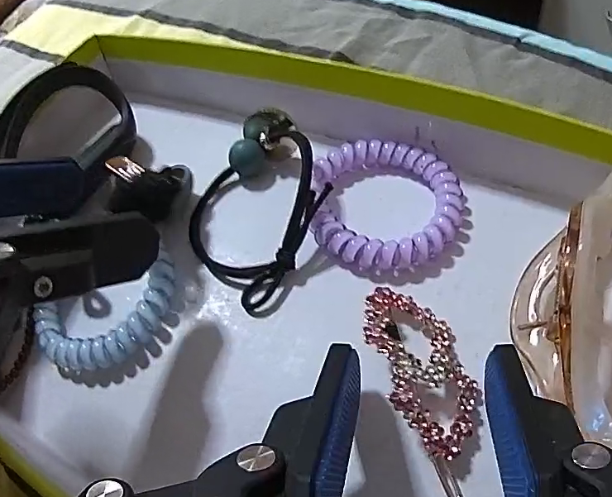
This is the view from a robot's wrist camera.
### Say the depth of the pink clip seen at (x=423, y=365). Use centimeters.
The pink clip seen at (x=423, y=365) sits about 13.4 centimeters away.

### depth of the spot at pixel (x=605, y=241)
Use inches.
The spot at pixel (x=605, y=241) sits about 4.1 inches away.

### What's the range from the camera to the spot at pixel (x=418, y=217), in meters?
Maybe 0.162 meters.

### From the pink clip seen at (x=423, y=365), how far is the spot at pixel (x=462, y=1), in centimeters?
Best guess: 98.9 centimeters.

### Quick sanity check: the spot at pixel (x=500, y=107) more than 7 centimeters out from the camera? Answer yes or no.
Yes

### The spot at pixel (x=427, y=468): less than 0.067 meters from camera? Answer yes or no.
No

